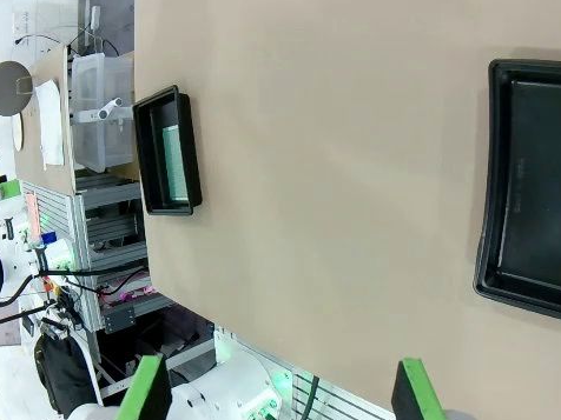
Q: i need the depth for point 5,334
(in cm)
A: Approximately 233.6 cm.
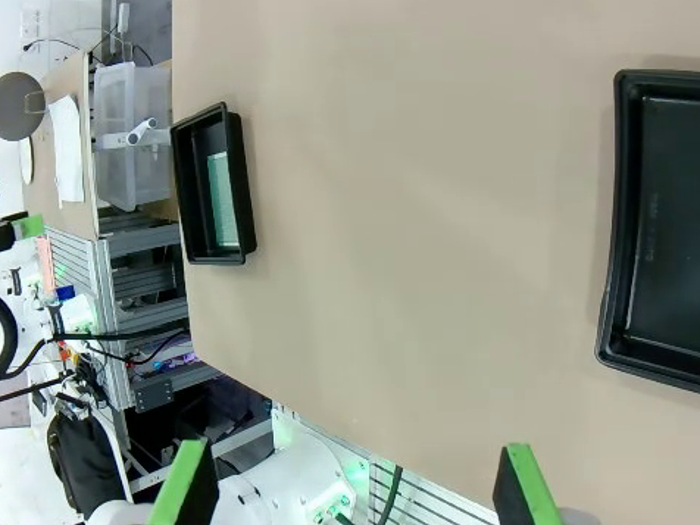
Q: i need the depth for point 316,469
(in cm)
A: Approximately 78.5 cm.
